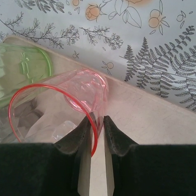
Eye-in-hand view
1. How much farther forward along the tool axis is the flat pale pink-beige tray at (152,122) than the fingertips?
2.1 centimeters
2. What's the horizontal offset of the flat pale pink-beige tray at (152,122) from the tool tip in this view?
Right 6.5 centimeters
